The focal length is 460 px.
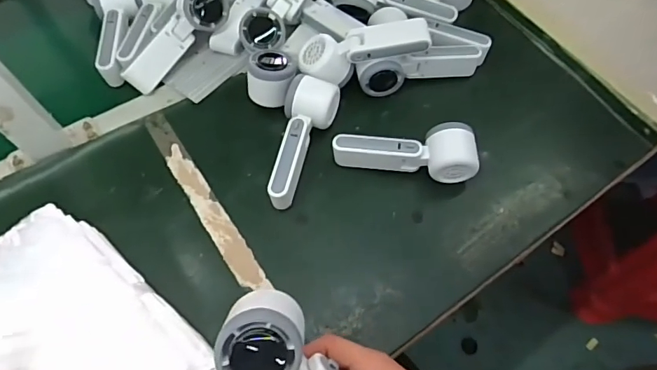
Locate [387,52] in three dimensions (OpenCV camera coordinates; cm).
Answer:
(7.3, -16.1, 55.3)

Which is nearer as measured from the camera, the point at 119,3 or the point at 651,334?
the point at 119,3

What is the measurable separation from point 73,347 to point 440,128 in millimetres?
428

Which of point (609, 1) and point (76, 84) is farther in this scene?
point (76, 84)

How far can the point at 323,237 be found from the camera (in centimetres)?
51.8

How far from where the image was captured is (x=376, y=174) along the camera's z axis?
21.77 inches

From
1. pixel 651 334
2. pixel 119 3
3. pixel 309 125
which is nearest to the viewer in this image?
pixel 309 125

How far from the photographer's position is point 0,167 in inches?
22.78

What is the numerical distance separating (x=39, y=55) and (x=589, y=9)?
1.15 m

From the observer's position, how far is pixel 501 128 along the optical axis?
1.919 ft

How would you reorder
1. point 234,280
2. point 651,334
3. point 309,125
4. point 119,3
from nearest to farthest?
point 234,280 → point 309,125 → point 119,3 → point 651,334

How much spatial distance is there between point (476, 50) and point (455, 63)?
0.03m

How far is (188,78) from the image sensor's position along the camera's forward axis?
0.63 metres

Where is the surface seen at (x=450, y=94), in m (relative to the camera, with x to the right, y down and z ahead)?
(0.167, -0.123, 0.616)

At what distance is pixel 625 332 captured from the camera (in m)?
1.11

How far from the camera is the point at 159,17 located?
0.64 meters

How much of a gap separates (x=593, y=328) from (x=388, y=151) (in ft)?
3.27

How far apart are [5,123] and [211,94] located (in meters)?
0.22

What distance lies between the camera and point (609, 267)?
101.6 cm

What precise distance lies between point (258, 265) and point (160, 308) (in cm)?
10.2

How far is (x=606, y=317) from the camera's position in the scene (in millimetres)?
1110

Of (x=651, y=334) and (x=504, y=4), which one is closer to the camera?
(x=504, y=4)

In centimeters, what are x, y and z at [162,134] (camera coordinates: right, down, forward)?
(-20.2, -6.2, 58.6)
